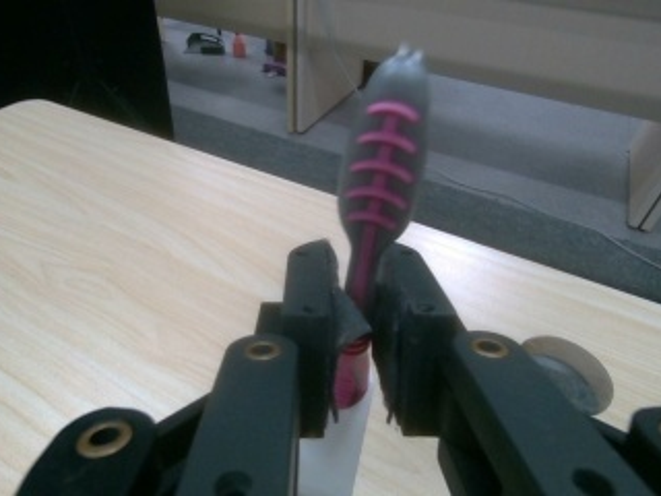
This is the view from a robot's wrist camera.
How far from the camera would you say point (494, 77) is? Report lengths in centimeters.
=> 128.8
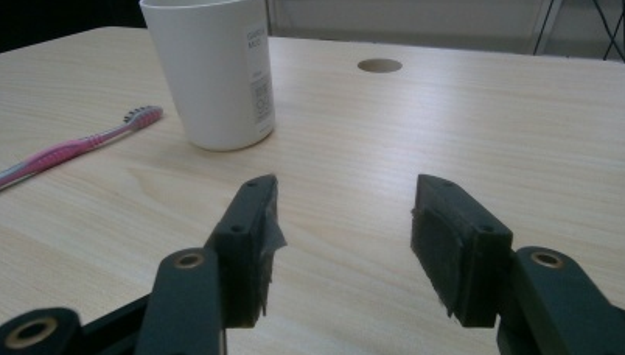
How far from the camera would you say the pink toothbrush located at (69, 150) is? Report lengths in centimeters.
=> 24.4
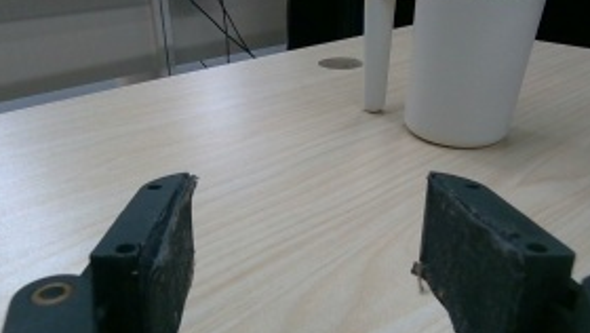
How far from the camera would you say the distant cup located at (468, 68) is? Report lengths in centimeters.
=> 28.0
